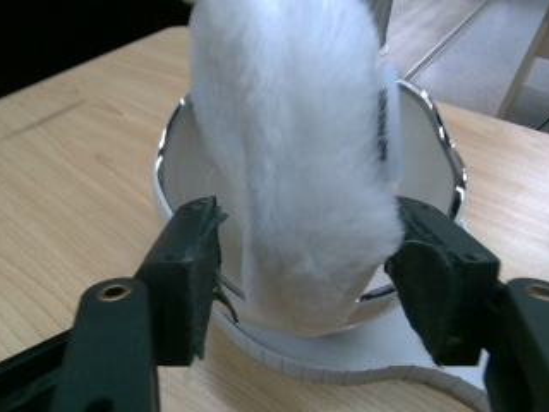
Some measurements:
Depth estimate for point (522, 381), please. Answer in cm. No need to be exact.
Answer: 6
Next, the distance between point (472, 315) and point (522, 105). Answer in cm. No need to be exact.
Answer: 184
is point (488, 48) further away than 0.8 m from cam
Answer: yes
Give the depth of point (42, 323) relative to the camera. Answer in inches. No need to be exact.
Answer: 8
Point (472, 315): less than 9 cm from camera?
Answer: yes
